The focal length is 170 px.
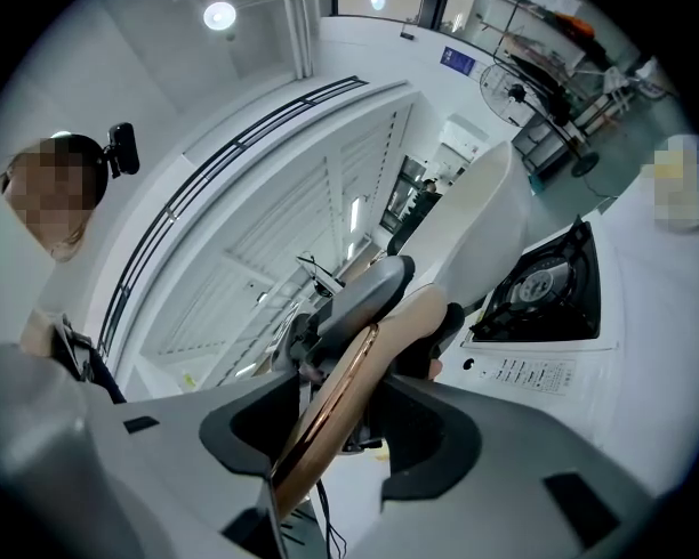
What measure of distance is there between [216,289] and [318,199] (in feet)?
7.021

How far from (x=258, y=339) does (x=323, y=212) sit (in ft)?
8.315

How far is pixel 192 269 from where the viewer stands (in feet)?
4.234

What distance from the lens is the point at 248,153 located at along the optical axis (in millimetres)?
1392

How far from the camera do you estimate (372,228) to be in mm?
4323

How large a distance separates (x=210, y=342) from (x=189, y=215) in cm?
262.6

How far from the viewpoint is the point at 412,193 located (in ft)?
12.833

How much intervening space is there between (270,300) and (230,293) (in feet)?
5.260

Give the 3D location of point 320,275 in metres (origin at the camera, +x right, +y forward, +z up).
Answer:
(-0.225, 1.322, 0.031)

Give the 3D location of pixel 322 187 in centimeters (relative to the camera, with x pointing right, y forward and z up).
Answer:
(-43.0, 266.7, 152.4)

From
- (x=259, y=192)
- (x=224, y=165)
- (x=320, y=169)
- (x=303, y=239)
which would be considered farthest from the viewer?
(x=303, y=239)

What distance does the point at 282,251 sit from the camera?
2943 mm

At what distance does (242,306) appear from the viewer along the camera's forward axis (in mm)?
2900

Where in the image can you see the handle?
[345,390]

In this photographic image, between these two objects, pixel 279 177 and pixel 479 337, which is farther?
pixel 279 177

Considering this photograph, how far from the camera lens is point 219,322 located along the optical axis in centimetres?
254.7

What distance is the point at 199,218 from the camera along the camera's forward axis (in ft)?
4.266

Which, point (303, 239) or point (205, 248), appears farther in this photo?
point (303, 239)
